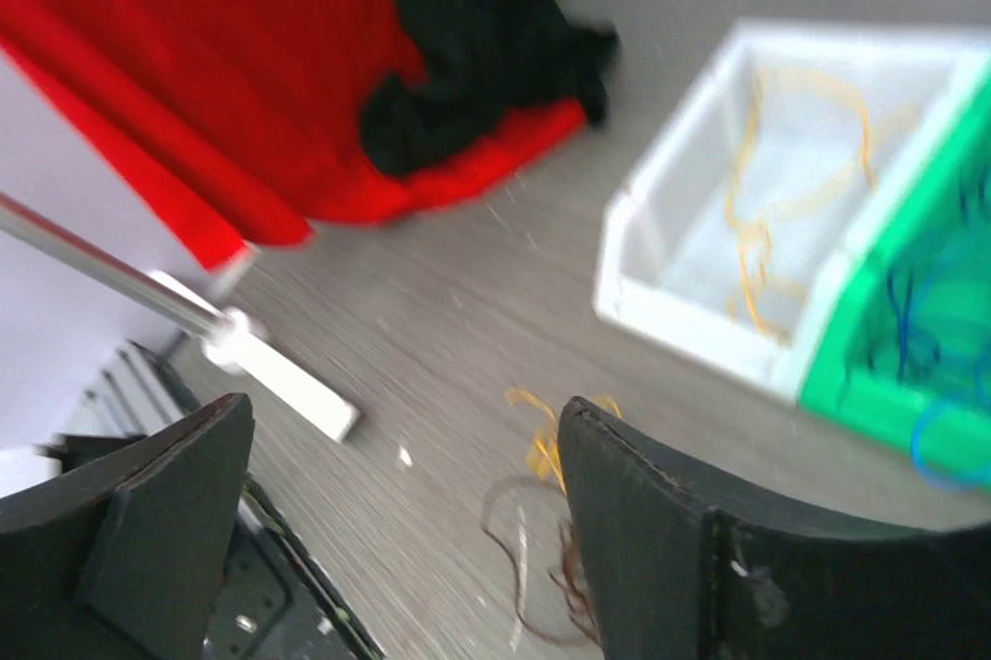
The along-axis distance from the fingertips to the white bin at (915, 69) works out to 204 millimetres.
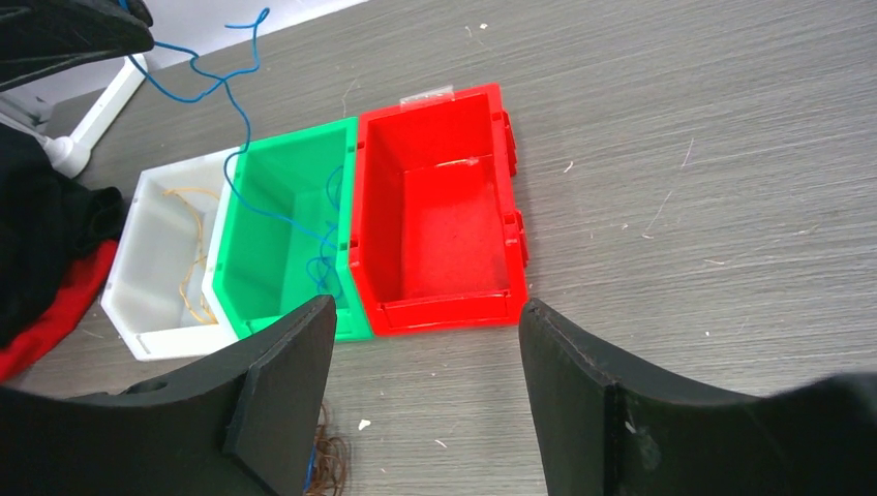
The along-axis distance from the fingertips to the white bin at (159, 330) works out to 137 millimetres.
